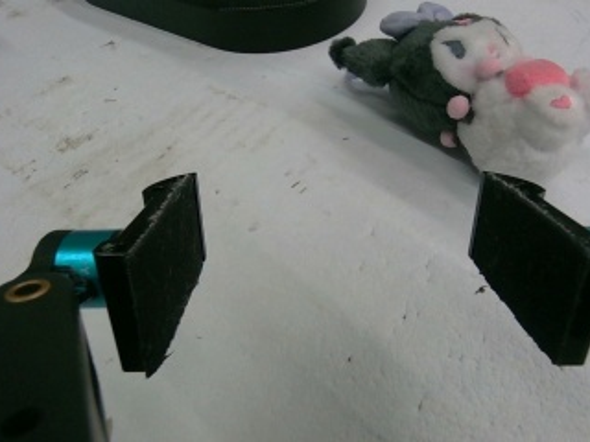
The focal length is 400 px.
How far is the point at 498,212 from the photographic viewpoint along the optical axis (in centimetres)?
9.8

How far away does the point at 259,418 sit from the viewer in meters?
0.138

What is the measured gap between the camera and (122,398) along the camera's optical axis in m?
0.147

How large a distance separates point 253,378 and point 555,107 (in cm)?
15.2

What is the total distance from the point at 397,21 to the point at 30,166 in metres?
0.219

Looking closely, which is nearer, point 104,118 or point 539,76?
point 539,76

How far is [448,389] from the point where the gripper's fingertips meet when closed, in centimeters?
7.1

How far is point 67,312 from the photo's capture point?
6.4 centimetres

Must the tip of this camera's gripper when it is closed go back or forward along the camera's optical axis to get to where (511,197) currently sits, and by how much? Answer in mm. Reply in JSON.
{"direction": "back", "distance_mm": 19}

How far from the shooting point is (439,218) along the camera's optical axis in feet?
0.598

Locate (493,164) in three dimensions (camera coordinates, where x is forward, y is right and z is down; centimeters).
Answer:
(17.3, 8.7, -2.5)

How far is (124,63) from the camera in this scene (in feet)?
0.960

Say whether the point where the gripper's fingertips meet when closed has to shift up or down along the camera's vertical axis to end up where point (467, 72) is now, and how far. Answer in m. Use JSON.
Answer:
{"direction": "up", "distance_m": 0.072}

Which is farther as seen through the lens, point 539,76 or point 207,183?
point 207,183

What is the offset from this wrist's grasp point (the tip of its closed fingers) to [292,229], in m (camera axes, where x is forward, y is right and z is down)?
(0.074, -0.013, -0.003)

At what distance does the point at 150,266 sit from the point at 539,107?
0.151 metres

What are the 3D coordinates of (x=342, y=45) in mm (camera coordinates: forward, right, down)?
(217, 26, -96)

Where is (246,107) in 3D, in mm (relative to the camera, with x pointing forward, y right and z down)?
(247, -30, -70)

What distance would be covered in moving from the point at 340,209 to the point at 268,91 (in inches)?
4.21

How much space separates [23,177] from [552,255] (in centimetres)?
25.4

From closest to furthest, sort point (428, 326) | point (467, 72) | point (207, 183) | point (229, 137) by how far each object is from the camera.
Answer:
point (428, 326)
point (467, 72)
point (207, 183)
point (229, 137)

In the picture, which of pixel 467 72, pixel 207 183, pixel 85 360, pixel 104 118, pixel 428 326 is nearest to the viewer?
pixel 85 360

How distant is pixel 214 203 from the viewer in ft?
0.660

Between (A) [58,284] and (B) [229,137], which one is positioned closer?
(A) [58,284]

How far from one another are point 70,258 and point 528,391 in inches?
5.71

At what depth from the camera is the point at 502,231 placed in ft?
0.317

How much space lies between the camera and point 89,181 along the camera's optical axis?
22.0cm
